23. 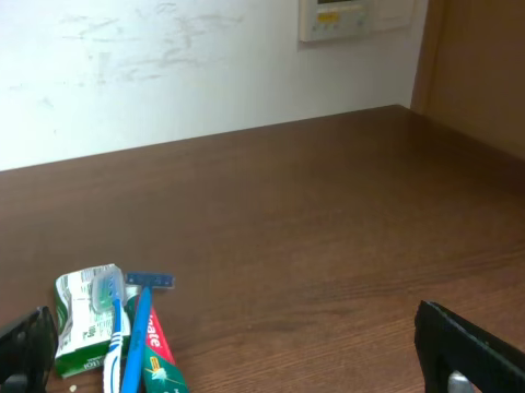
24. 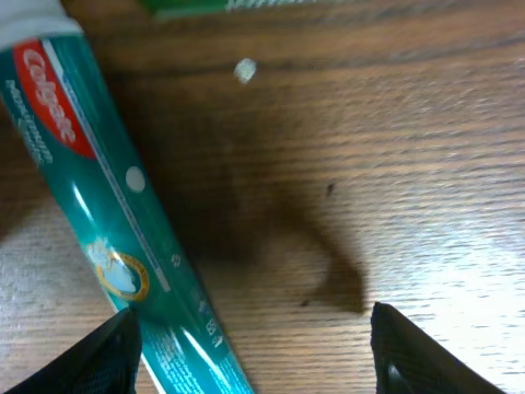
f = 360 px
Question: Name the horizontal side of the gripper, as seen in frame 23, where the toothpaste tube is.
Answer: Left.

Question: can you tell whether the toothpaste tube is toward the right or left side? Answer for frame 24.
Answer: Left.

